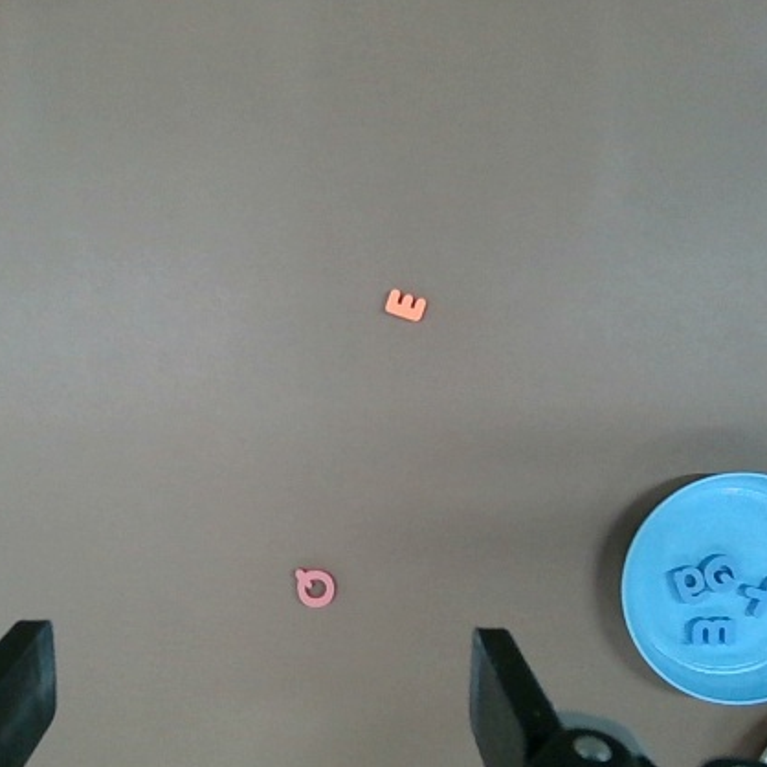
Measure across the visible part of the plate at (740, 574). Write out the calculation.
Real span ~ 19.9 cm
Edges: (740, 474), (740, 705)
Apparent span = 705 - 474 = 231 px
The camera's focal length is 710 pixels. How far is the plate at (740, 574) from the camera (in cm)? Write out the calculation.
Depth = focal length * real span / apparent span = 710 * 19.9 / 231 = 61.2 cm
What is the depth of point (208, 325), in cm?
62.6
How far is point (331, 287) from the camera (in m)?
0.622
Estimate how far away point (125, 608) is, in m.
0.636
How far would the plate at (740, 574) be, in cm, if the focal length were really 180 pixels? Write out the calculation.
Depth = focal length * real span / apparent span = 180 * 19.9 / 231 = 15.5 cm
